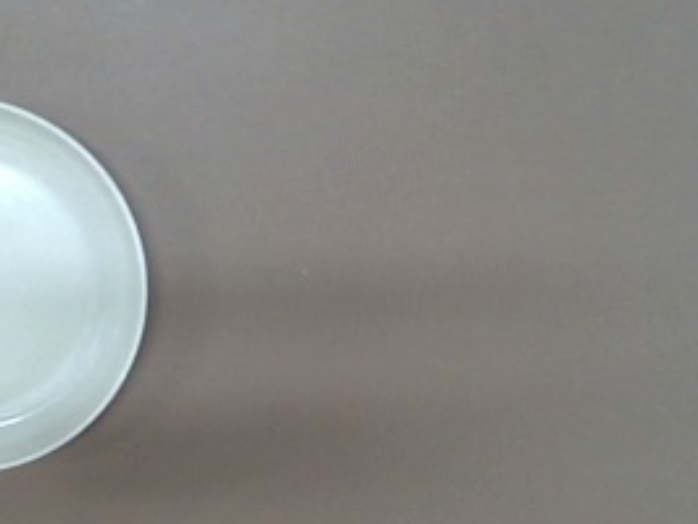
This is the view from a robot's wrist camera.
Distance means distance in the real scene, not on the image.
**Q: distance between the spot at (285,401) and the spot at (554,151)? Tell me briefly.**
I get 19.5 cm.

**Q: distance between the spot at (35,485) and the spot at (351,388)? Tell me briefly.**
I get 18.2 cm.

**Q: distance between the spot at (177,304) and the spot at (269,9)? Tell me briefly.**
I get 16.1 cm.

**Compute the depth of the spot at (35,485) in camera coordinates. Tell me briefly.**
It's roughly 54.0 cm from the lens.

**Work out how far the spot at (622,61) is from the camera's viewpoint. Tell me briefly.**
It's roughly 56.6 cm from the lens.

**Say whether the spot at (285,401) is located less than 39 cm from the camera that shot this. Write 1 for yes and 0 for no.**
0

